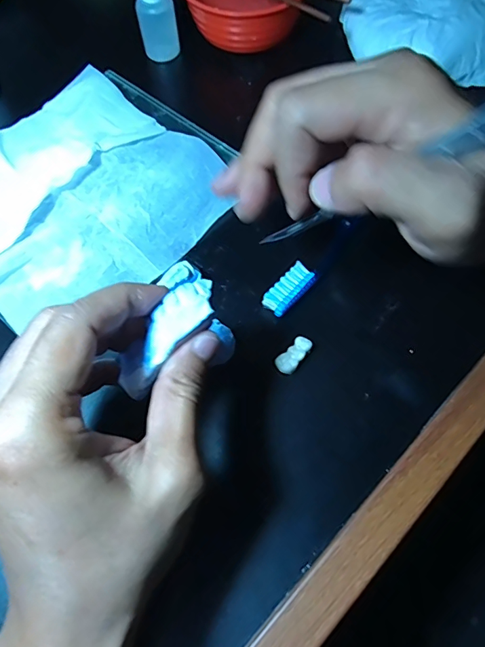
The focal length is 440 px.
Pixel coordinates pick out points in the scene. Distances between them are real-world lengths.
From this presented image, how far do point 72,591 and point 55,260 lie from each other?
20.0 cm

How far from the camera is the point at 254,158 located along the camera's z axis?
202 mm

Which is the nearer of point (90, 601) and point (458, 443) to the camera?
point (90, 601)

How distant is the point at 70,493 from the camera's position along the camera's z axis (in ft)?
0.471

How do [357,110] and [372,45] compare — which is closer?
[357,110]

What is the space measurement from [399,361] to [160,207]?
0.608ft

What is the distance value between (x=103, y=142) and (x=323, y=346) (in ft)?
0.687

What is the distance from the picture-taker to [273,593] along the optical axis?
8.80 inches

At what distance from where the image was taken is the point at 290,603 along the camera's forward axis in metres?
0.216

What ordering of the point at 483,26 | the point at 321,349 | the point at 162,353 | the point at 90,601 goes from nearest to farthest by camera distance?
the point at 90,601
the point at 162,353
the point at 321,349
the point at 483,26

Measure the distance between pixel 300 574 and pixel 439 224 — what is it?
0.590 ft

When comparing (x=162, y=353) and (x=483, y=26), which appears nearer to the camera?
(x=162, y=353)

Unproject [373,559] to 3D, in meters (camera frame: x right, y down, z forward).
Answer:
(0.066, 0.118, 0.223)

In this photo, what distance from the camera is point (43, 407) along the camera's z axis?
14.1 cm

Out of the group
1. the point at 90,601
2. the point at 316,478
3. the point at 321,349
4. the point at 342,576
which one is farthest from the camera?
the point at 321,349

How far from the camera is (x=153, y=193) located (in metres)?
0.301

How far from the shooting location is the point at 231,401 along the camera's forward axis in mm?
261

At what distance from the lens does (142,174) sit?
30.6cm

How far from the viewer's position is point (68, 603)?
0.147 m

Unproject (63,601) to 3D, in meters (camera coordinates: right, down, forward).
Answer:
(-0.059, 0.092, 0.147)

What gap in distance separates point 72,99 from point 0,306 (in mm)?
173

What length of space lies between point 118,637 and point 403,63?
22.4 centimetres

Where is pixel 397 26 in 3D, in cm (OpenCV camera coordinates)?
(11.9, -22.9, 33.6)
